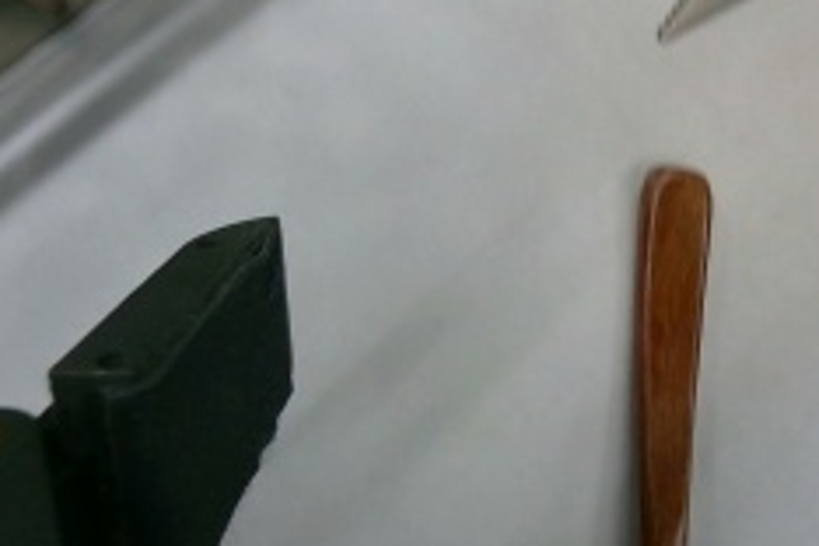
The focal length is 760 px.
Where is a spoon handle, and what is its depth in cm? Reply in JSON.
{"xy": [677, 194], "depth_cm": 16.8}
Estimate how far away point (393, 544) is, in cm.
15.3
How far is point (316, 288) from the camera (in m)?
0.161
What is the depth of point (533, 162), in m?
0.173
